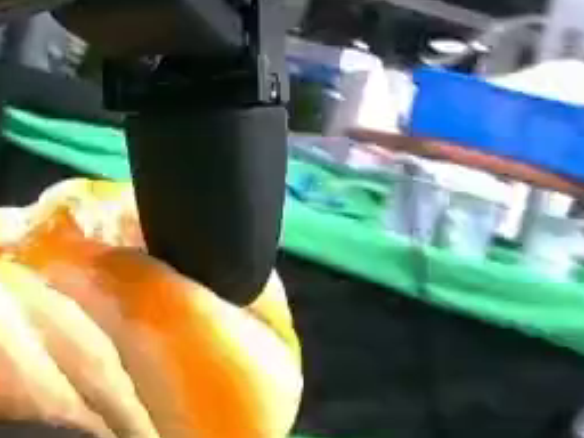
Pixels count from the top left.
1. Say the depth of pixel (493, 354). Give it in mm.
Close to 858 millimeters.
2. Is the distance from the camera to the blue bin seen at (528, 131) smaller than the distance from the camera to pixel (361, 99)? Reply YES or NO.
YES
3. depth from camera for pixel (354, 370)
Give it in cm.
Roughly 83.1 centimeters from the viewpoint.
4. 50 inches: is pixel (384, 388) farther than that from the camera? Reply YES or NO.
NO
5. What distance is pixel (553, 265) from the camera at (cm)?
It's 91.3 centimeters away.
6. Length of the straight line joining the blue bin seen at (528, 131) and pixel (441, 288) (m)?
roughly 0.200 meters
